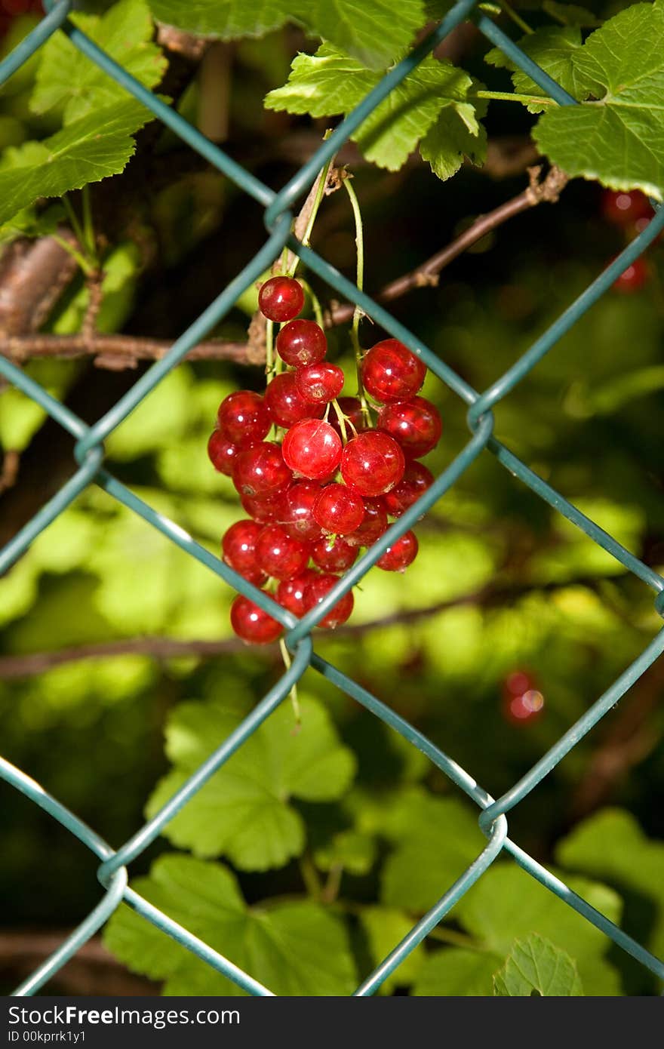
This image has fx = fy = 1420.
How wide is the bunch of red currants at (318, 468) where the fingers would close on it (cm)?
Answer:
About 3 centimeters.
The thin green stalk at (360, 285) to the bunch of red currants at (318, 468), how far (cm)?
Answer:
About 3 centimeters.
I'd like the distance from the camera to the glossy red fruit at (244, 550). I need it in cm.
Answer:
About 23 centimeters.
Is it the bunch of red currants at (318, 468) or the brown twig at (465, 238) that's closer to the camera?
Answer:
The bunch of red currants.
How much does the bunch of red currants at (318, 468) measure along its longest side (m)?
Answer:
About 0.05 meters.
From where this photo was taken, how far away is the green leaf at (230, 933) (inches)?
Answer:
About 12 inches.
